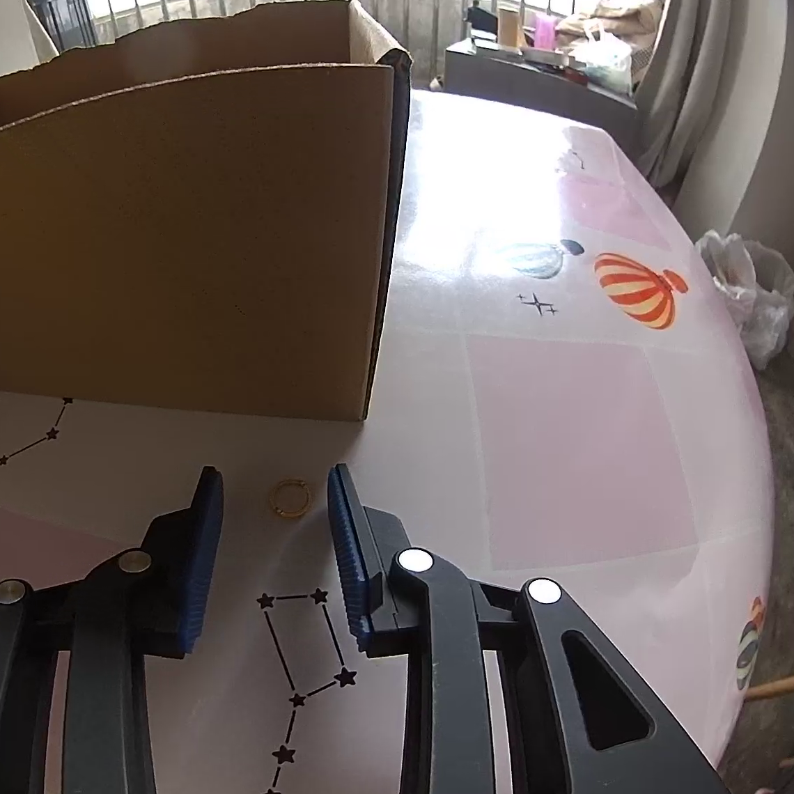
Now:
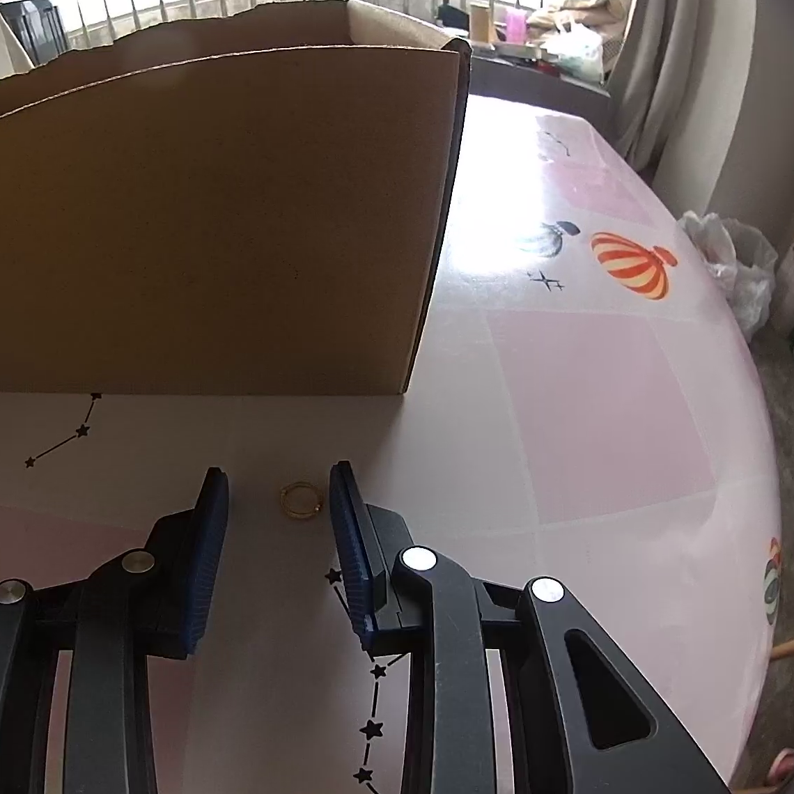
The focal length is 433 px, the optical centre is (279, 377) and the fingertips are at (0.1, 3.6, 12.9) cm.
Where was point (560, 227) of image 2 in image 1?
[562, 246]
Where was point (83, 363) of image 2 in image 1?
[66, 367]
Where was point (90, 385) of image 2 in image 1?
[67, 390]
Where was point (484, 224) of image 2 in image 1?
[481, 241]
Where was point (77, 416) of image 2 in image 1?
[49, 419]
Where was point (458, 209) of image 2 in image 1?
[448, 227]
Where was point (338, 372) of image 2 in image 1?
[293, 391]
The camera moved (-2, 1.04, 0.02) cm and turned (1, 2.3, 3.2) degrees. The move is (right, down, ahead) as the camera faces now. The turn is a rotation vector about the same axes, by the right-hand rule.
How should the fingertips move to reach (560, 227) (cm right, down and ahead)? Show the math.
Same point in image 1: (562, 246)
Lens distortion: too large to triangulate
Depth: about 21.7 cm
Right of the camera: about 17.6 cm
Down from the camera: about -9.5 cm
Offset = (right, down, depth) - fingertips = (17.6, -9.5, 21.7) - (0.1, 3.6, 12.9) = (17.5, -13.1, 8.8) cm
Between the fingers? no
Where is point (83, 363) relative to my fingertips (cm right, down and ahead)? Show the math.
Same point in image 1: (66, 367)
Lens distortion: too large to triangulate
Depth: about 15.3 cm
Right of the camera: about -7.5 cm
Down from the camera: about -0.6 cm
Offset = (right, down, depth) - fingertips = (-7.5, -0.6, 15.3) - (0.1, 3.6, 12.9) = (-7.6, -4.2, 2.4) cm
Between the fingers? no
